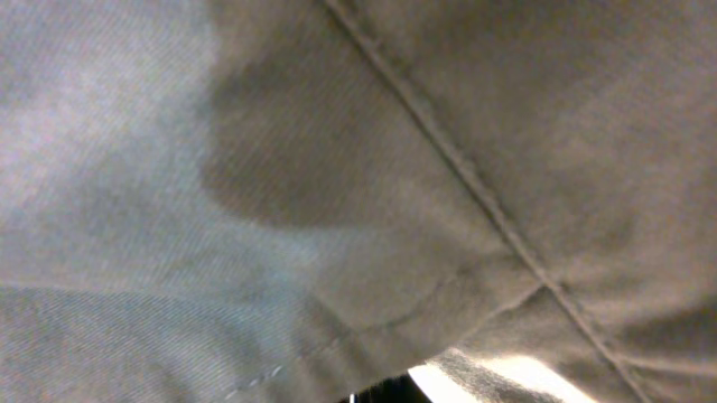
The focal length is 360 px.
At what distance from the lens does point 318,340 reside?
0.263ft

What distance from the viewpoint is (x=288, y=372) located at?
82 mm

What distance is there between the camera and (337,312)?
79mm

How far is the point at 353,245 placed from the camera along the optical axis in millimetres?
75
